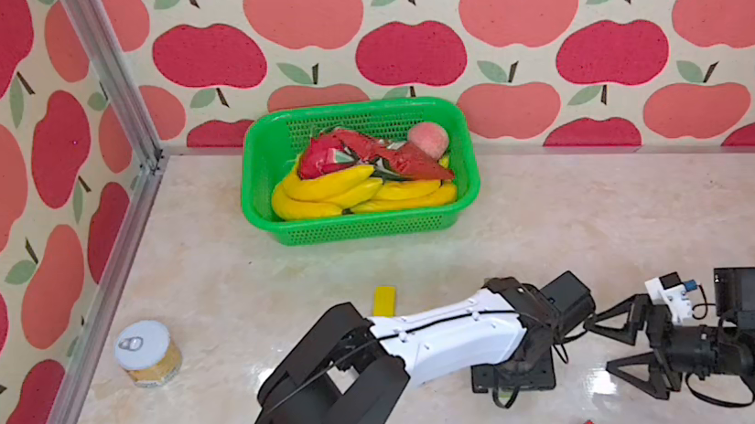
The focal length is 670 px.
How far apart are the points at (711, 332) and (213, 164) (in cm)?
87.4
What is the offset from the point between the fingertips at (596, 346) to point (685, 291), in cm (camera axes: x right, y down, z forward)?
11.4, -7.5, -1.2
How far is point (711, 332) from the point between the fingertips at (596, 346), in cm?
14.7
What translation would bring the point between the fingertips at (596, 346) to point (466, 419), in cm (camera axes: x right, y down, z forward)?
-17.0, 10.6, 3.1
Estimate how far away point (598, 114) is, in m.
1.228
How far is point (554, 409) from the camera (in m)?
0.920
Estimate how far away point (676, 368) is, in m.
0.808
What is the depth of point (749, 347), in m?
0.701
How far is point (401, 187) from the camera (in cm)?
109.1
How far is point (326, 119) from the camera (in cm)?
117.7
